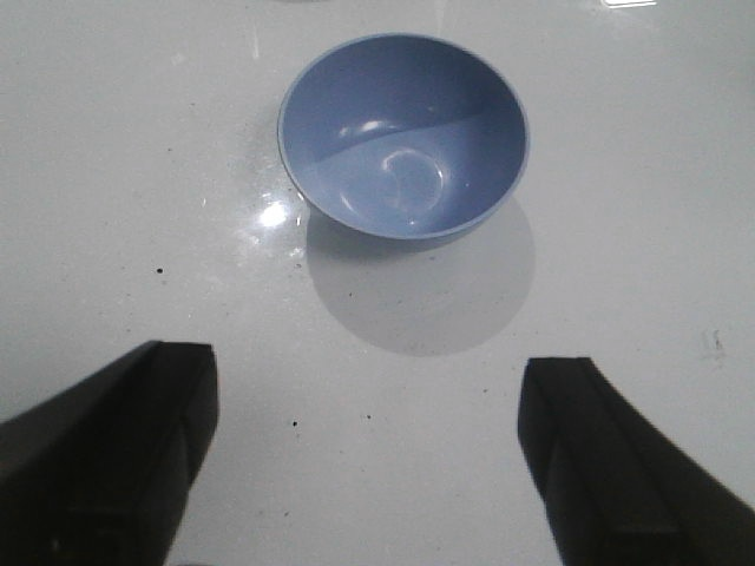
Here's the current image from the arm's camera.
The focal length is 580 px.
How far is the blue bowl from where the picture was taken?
372 millimetres.
